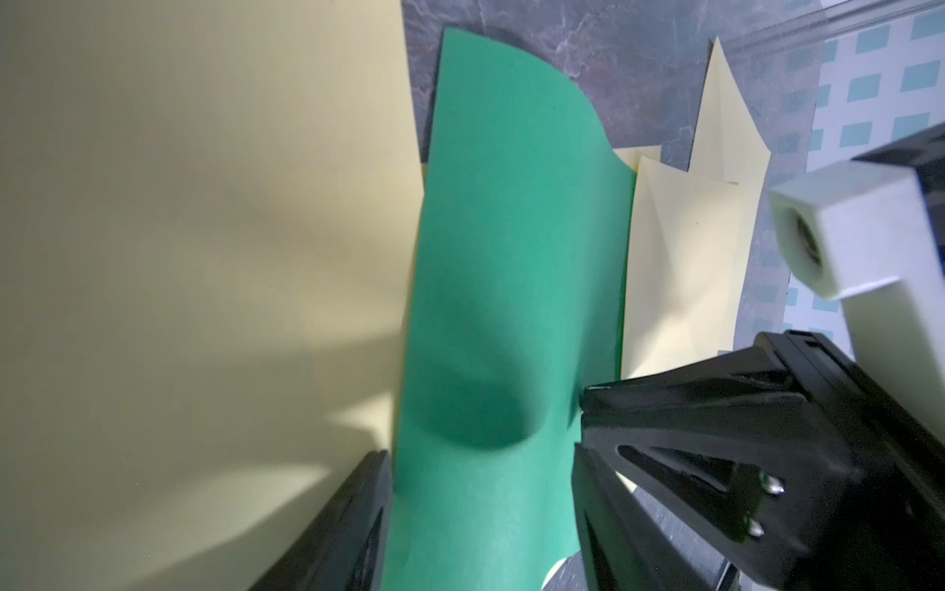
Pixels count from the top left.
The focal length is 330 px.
### To push the yellow paper located at <211, 189> aside, should the gripper travel along the left or right part of the frame?
left

### If the robot shifts sideways to the camera's right, does it go away from or toward the yellow paper located at <211, 189>?
away from

